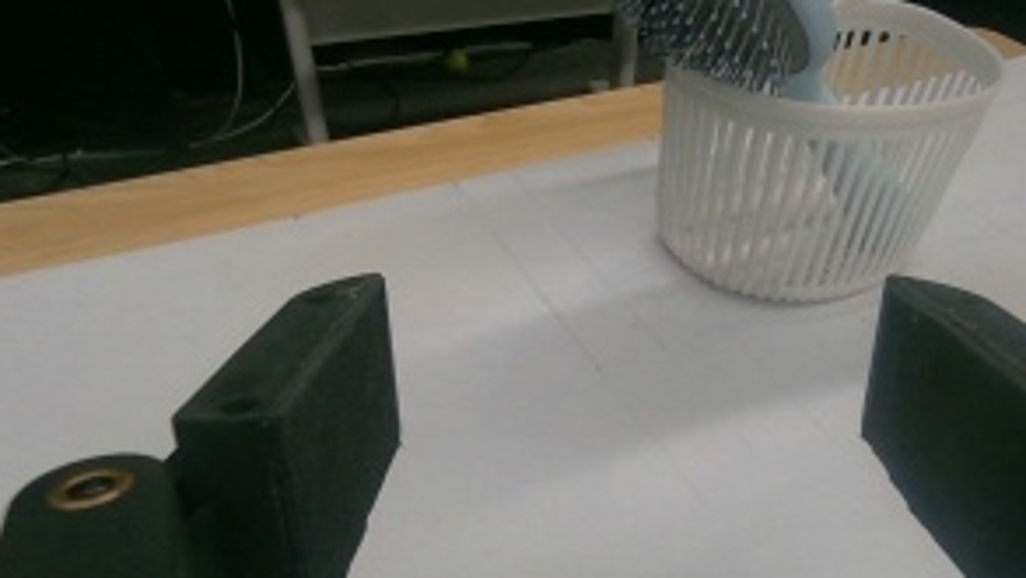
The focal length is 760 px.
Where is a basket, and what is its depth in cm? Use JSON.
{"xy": [800, 180], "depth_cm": 28.6}
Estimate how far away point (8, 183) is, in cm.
150.4
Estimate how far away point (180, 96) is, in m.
1.675
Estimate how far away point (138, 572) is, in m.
0.061
